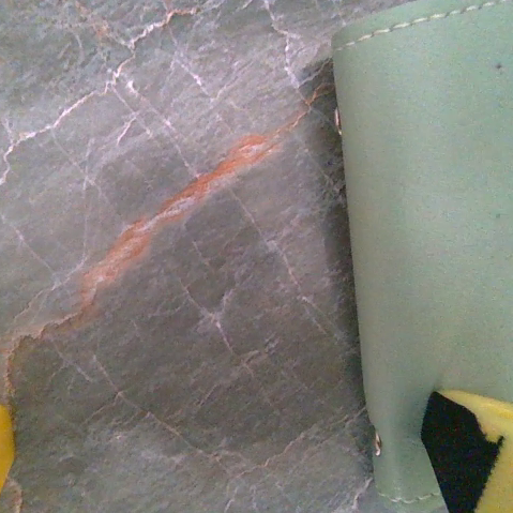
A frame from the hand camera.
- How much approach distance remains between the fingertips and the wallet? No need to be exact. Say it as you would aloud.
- one centimetre
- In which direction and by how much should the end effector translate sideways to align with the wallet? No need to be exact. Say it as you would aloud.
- right four centimetres
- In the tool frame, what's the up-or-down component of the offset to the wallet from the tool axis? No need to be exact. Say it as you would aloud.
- up seven centimetres
